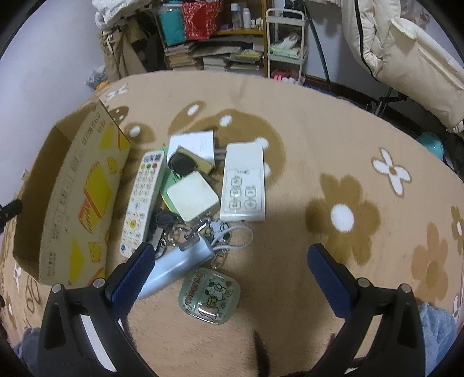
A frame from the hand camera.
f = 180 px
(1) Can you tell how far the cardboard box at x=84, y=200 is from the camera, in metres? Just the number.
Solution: 0.160
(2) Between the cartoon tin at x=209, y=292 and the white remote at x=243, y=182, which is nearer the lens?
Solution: cartoon tin
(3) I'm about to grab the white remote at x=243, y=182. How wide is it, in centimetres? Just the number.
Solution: 4.8
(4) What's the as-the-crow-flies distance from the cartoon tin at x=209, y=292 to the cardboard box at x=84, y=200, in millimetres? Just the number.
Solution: 176
